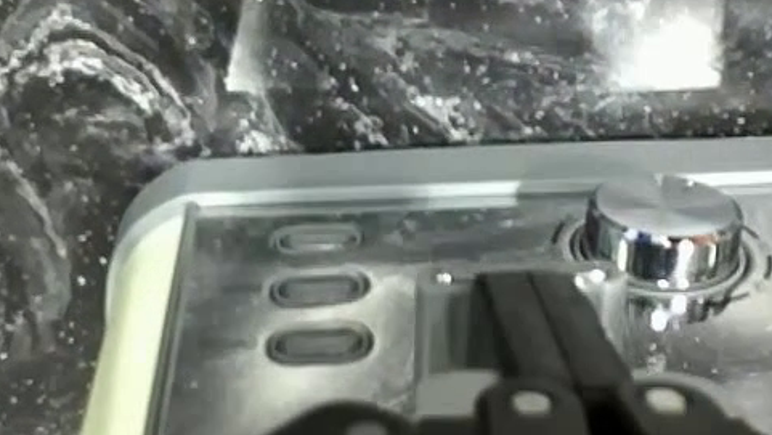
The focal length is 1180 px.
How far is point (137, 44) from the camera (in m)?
0.258
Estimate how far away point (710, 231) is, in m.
0.208
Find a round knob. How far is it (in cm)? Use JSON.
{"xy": [660, 227], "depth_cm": 21.0}
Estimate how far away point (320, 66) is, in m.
0.261
